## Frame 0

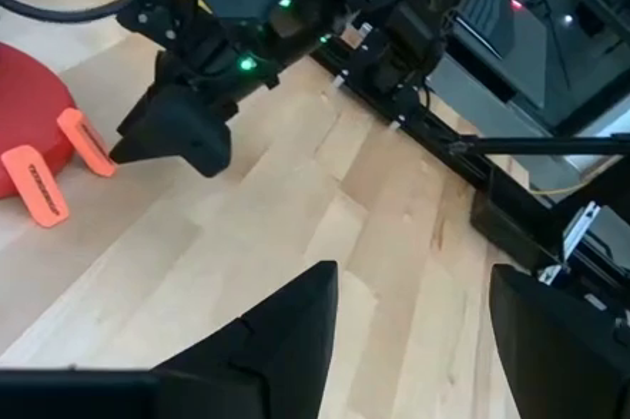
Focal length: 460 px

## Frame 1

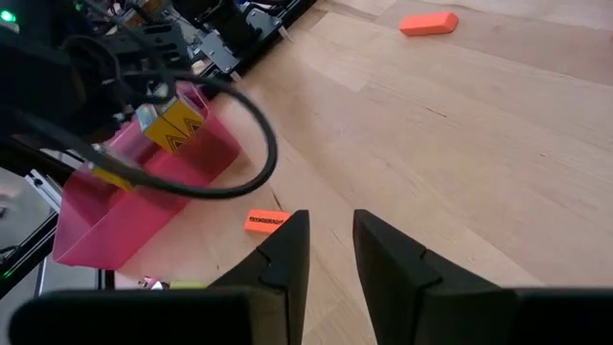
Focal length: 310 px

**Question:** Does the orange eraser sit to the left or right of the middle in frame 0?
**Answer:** left

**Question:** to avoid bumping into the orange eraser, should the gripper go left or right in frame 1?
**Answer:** left

